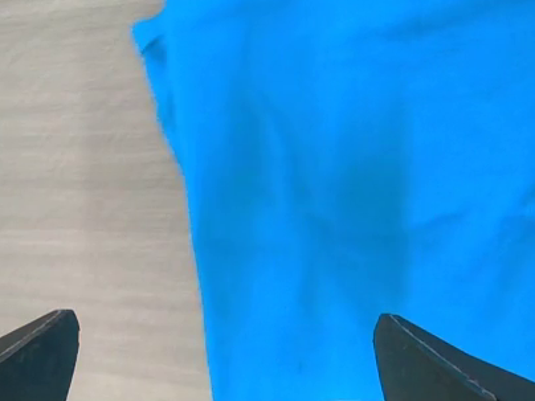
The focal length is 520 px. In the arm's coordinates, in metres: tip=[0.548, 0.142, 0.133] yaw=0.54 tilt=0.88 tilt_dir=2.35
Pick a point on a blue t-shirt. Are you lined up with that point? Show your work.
Blue t-shirt: at (408, 127)
Going straight down, the gripper lands at: (286, 291)
Gap right in the image ≈ 0.054 m
Gap up in the image ≈ 0.071 m
Image right, in the arm's axes = (cos(yaw), sin(yaw)) = (cos(0.54), sin(0.54)) = (0.858, 0.514)
Image up, in the arm's axes = (-sin(yaw), cos(yaw)) = (-0.514, 0.858)
Move = gap right × image right + gap up × image up = 0.054 × (0.858, 0.514) + 0.071 × (-0.514, 0.858) = (0.010, 0.089) m
Goal = tip + move = (0.548, 0.142) + (0.010, 0.089) = (0.558, 0.231) m
Distance to move = √(0.010² + 0.089²) = 0.090 m
Lined up (within 0.02 m)? 0.090 ≥ 0.02, so no
